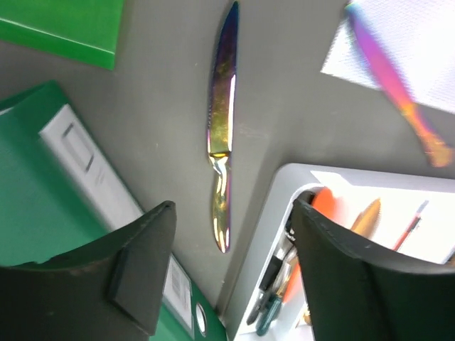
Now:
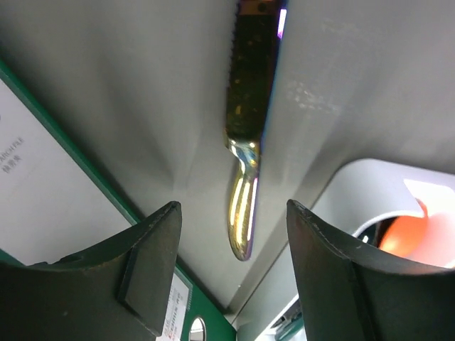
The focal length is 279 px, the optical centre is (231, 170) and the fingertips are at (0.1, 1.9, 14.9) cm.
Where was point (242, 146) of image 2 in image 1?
[218, 162]
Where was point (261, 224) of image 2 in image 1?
[235, 219]
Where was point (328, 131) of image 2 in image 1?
[265, 149]
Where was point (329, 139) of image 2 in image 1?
[266, 153]
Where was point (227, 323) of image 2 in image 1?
[218, 320]
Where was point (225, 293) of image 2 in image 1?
[212, 290]
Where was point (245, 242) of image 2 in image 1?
[225, 234]
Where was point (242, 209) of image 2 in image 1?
[222, 206]
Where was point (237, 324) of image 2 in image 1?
[225, 322]
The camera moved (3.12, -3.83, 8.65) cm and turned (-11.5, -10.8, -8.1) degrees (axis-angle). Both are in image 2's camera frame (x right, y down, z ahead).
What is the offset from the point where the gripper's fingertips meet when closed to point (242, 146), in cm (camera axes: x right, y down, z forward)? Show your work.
Same point in image 1: (218, 162)
Lens distortion: small
With the camera's turn undone = (218, 162) rotated by (11.5, 10.8, 8.1) degrees = (277, 107)
Shift in y = 107 − 146 = -39 px
Pixels from centre = 107 − 170 = -63 px
Depth = (focal length × move down − pixels from centre × move ahead) ÷ shift = (279 × (-3.83) − (-63) × 8.65) ÷ (-39) = (-1068.57 − (-544.95)) ÷ (-39) = -523.62 ÷ (-39) = 13.4 cm
Right of the camera = (x − centre x) × depth ÷ focal length = (242 − 231) × 13.4 ÷ 279 = 0.5 cm
Down from the camera = (y − centre y) × depth ÷ focal length = (146 − 170) × 13.4 ÷ 279 = -1.2 cm
Offset = (right, down, depth) − fingertips = (0.5, -1.2, 13.4) − (0.1, 1.9, 14.9) = (0.4, -3.1, -1.5) cm
Would the fingertips close on that exact spot? no
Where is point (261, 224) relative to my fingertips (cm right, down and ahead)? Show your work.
Same point in image 1: (235, 219)
Lens distortion: small
With the camera's turn undone = (235, 219) rotated by (11.5, 10.8, 8.1) degrees = (285, 167)
Shift in y = 167 − 224 = -57 px
Pixels from centre = 167 − 170 = -3 px
Depth = (focal length × move down − pixels from centre × move ahead) ÷ shift = (279 × (-3.83) − (-3) × 8.65) ÷ (-57) = (-1068.57 − (-25.95)) ÷ (-57) = -1042.62 ÷ (-57) = 18.3 cm
Right of the camera = (x − centre x) × depth ÷ focal length = (261 − 231) × 18.3 ÷ 279 = 2.0 cm
Down from the camera = (y − centre y) × depth ÷ focal length = (224 − 170) × 18.3 ÷ 279 = 3.5 cm
Offset = (right, down, depth) − fingertips = (2.0, 3.5, 18.3) − (0.1, 1.9, 14.9) = (1.9, 1.6, 3.4) cm
Would the fingertips close on that exact spot? no
